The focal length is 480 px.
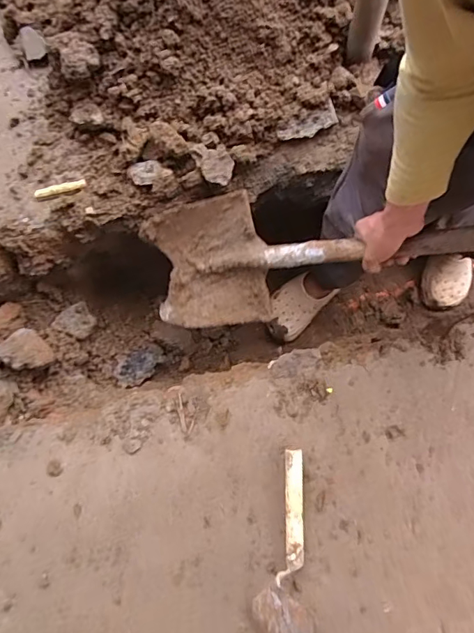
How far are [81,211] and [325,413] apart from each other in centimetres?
54.8

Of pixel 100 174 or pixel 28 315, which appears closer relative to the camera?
pixel 100 174

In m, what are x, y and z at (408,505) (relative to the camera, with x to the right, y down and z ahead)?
(0.254, 0.276, 0.729)

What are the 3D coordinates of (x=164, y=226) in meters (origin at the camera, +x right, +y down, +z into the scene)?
(-0.134, -0.168, 0.864)

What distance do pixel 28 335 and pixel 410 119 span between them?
78.9 cm

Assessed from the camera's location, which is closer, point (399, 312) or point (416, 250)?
point (416, 250)

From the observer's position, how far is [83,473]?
0.789m

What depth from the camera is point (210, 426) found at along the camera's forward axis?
2.586 ft

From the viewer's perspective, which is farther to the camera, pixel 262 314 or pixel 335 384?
pixel 262 314

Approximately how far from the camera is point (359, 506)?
0.735 metres

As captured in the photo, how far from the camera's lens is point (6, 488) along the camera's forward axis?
79.3 centimetres

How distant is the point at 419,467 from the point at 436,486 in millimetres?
33

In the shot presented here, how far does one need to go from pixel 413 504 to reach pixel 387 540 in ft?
0.213

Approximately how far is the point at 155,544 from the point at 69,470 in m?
0.181

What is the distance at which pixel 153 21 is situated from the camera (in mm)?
734

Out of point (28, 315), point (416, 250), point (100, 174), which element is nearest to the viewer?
point (416, 250)

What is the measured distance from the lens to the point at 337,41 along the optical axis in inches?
31.08

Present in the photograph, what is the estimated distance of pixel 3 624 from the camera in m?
0.735

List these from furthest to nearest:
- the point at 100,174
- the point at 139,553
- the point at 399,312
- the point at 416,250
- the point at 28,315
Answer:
the point at 399,312 → the point at 28,315 → the point at 100,174 → the point at 139,553 → the point at 416,250

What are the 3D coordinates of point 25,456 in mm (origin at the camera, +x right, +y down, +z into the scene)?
(-352, 228, 816)

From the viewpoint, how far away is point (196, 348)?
1.190 metres

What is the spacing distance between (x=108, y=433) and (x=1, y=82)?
676 mm

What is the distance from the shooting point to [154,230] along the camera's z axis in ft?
2.843
